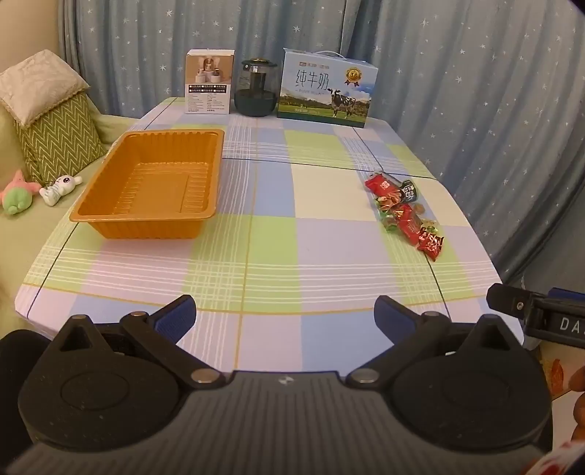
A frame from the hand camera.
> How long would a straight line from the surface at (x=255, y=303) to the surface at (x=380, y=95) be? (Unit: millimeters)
911 millimeters
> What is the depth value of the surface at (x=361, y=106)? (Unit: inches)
29.5 inches
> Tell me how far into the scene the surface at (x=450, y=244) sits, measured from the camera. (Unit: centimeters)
45.2 centimeters
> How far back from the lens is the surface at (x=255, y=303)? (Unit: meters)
0.325 meters
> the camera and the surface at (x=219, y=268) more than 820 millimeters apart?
no
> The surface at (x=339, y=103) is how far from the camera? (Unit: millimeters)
741 millimeters
